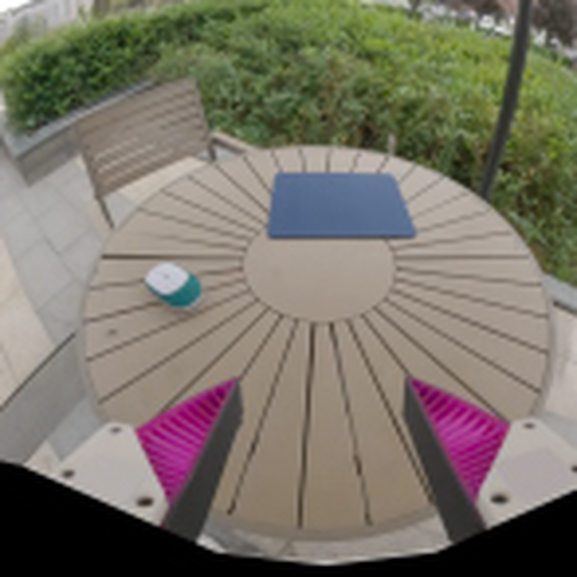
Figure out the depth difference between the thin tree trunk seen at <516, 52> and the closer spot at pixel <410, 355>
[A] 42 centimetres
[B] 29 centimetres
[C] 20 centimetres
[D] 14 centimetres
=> C
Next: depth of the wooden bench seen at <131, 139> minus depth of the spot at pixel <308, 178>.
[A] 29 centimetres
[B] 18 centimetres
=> A
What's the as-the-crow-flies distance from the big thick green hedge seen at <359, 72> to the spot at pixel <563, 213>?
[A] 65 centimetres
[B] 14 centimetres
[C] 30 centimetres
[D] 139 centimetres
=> D
